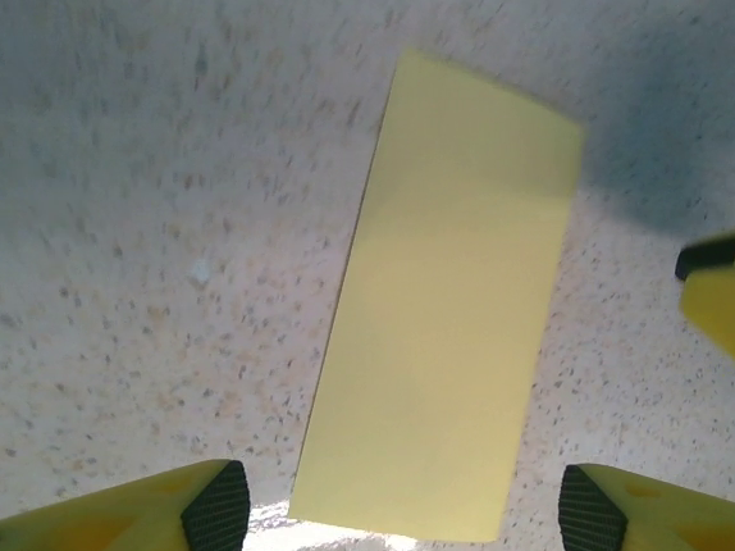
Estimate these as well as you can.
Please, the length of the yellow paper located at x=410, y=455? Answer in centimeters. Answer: Estimated 20 cm.
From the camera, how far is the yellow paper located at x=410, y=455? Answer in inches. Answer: 8 in from the camera.
